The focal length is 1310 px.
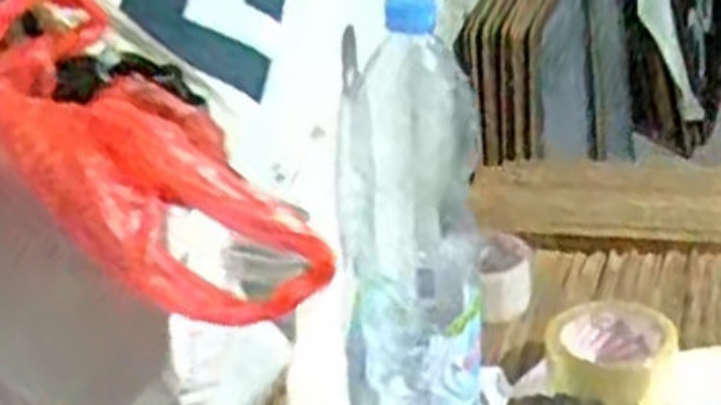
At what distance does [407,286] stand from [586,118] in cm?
156.1

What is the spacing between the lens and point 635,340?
40.84 inches

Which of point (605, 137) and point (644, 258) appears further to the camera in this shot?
point (605, 137)

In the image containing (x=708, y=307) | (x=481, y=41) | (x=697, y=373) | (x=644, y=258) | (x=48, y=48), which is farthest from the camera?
(x=481, y=41)

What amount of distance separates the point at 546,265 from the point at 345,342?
0.385 m

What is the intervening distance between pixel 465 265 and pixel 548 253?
270 millimetres

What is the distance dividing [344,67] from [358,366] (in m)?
0.219

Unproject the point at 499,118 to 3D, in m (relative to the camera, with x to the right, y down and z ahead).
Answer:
(0.209, -0.127, 1.959)

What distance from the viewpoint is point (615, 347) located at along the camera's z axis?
104.3 centimetres

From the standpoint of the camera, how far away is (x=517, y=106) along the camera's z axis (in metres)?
1.955

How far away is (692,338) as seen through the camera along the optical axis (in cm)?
105.9

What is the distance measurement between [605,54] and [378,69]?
1.891m

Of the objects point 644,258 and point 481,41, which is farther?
point 481,41

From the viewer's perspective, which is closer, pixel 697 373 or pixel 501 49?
pixel 697 373

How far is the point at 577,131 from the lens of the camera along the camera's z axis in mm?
2391

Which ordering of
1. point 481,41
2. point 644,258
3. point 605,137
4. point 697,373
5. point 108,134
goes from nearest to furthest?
point 108,134, point 697,373, point 644,258, point 481,41, point 605,137

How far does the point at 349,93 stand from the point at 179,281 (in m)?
0.516

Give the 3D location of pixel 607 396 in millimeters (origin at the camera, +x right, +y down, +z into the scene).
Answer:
(185, 145, 972)

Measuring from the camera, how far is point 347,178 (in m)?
0.875

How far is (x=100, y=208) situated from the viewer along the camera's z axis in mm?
355

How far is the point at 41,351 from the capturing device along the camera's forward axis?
0.398 metres

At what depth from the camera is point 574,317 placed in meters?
1.047

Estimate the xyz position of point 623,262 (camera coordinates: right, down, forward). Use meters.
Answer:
(0.246, 0.056, 1.210)
